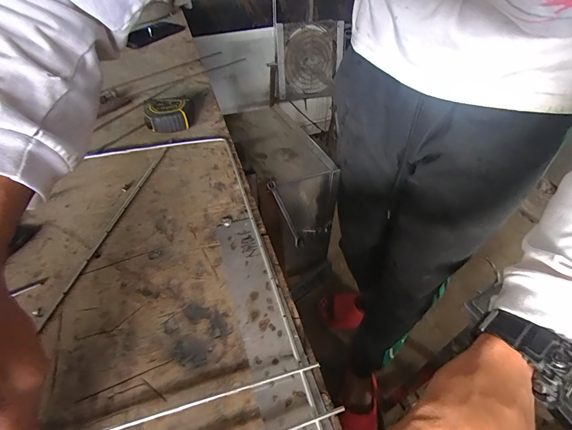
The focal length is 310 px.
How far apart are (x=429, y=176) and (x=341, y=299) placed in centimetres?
70.1

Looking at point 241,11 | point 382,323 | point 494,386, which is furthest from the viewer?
point 241,11

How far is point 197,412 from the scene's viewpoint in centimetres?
23.0

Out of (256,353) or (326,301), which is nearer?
(256,353)

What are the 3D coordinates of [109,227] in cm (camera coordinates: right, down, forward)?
(-20.0, 1.4, 35.5)

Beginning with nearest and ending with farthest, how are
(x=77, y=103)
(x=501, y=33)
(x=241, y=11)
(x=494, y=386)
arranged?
(x=494, y=386) < (x=77, y=103) < (x=501, y=33) < (x=241, y=11)

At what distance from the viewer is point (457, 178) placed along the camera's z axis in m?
0.43

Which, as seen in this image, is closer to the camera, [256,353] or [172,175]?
[256,353]

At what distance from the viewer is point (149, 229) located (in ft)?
1.17

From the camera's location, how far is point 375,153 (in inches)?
20.94

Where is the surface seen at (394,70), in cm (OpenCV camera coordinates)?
(15.6, -20.9, 45.3)

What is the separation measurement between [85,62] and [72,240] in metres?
0.19

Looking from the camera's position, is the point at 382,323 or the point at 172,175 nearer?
the point at 172,175

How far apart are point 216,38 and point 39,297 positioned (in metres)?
1.50

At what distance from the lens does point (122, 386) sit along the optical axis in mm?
243

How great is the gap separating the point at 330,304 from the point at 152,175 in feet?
2.68

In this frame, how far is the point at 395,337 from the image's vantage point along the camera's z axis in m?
0.76

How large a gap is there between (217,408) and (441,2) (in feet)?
1.55

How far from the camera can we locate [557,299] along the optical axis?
0.21 metres

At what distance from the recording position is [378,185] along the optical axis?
1.869 feet

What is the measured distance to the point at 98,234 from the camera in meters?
0.35

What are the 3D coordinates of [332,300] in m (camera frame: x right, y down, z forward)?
(0.159, 0.294, 1.081)

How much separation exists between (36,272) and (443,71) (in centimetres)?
53.2
